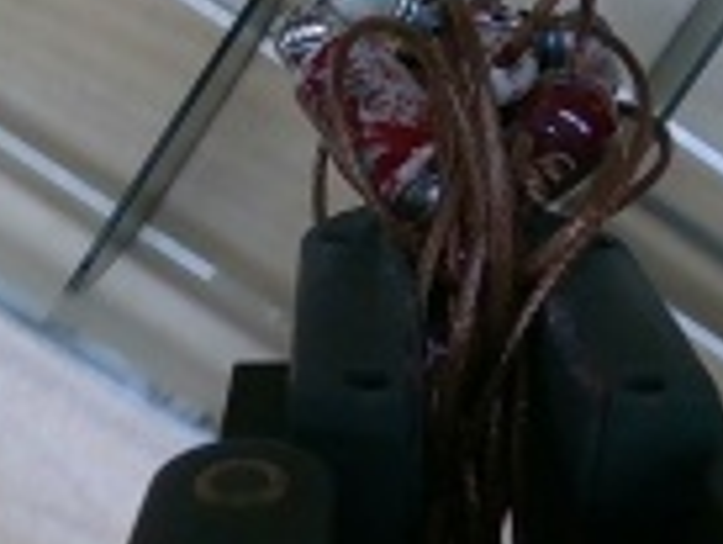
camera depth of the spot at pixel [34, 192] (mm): 194
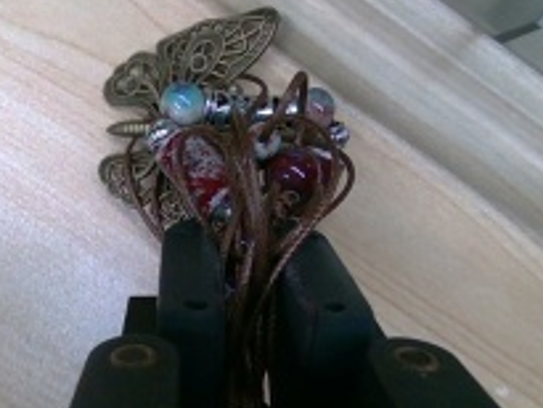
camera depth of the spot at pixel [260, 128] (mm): 97
